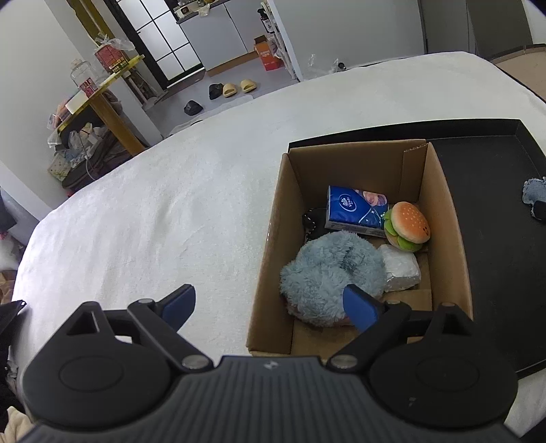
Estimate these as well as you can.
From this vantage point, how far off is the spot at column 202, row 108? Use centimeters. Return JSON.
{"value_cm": 171.0}

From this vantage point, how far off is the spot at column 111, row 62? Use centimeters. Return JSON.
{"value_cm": 66.5}

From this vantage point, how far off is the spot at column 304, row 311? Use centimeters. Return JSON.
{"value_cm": 17.7}

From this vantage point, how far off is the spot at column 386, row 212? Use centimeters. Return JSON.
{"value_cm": 21.9}

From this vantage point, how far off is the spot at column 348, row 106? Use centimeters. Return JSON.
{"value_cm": 42.2}

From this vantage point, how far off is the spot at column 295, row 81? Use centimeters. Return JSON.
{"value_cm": 147.4}

